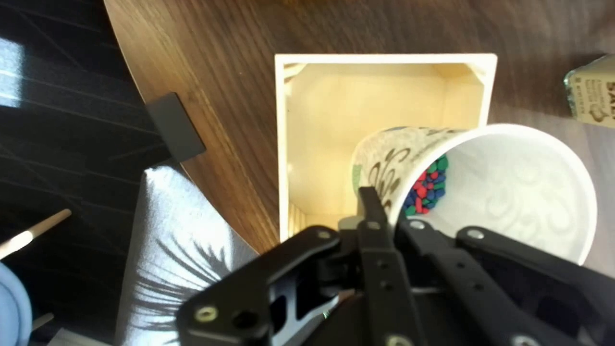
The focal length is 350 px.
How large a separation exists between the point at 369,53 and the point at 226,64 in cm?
10.8

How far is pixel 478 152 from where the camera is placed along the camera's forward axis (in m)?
0.189

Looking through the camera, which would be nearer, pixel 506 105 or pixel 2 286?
pixel 506 105

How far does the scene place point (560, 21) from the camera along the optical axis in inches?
10.46

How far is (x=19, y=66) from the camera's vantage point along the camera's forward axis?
4.008 ft

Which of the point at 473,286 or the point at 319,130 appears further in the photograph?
the point at 319,130

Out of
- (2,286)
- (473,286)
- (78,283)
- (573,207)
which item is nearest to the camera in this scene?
(473,286)

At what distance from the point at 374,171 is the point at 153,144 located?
1307 millimetres

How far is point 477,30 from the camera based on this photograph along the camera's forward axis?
0.869 ft

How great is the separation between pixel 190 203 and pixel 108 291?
2.828ft

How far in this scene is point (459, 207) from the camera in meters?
0.209

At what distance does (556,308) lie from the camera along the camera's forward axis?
99mm

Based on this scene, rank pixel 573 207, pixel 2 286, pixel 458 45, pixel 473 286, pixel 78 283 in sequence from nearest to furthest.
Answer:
pixel 473 286, pixel 573 207, pixel 458 45, pixel 2 286, pixel 78 283

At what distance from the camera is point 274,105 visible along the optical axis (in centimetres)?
27.4

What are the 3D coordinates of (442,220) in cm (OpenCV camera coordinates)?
(8.1, 2.9, 21.6)

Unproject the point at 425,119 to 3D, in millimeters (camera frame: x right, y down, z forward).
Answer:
(92, -43, 281)

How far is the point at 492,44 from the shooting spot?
269 millimetres

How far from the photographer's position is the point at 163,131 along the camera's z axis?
276 mm

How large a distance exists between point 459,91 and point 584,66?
0.110 meters

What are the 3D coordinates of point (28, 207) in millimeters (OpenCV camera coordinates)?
(-1111, 134, 1394)

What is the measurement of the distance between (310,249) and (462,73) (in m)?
0.183

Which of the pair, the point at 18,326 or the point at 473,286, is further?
the point at 18,326

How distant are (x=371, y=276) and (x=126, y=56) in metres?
0.252
